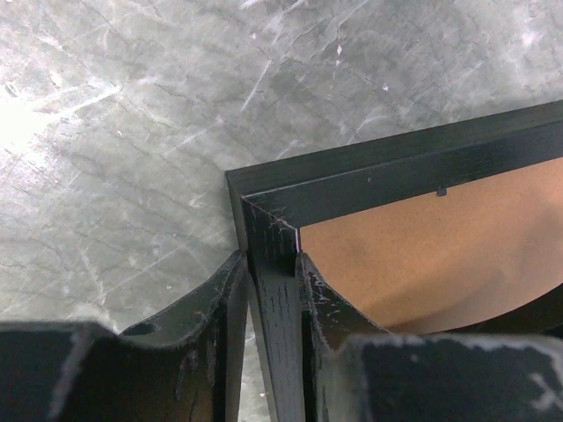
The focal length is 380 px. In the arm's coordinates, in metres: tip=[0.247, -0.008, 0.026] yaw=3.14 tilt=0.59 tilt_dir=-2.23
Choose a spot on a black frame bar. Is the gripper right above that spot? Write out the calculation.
Black frame bar: pixel (293, 192)
Going straight down, the gripper lands at: (257, 235)
Error right in the image ≈ 0.006 m
Error up in the image ≈ 0.028 m
Image right, in the arm's axes = (cos(yaw), sin(yaw)) = (cos(3.14), sin(3.14)) = (-1.000, 0.002)
Image up, in the arm's axes = (-sin(yaw), cos(yaw)) = (-0.002, -1.000)
Move = error right × image right + error up × image up = 0.006 × (-1.000, 0.002) + 0.028 × (-0.002, -1.000) = (-0.006, -0.028) m
New position = tip + move = (0.247, -0.008) + (-0.006, -0.028) = (0.241, -0.036) m
Length of the move = √((-0.006)² + (-0.028)²) = 0.029 m
Lined up (within 0.02 m)? 0.029 ≥ 0.02, so no
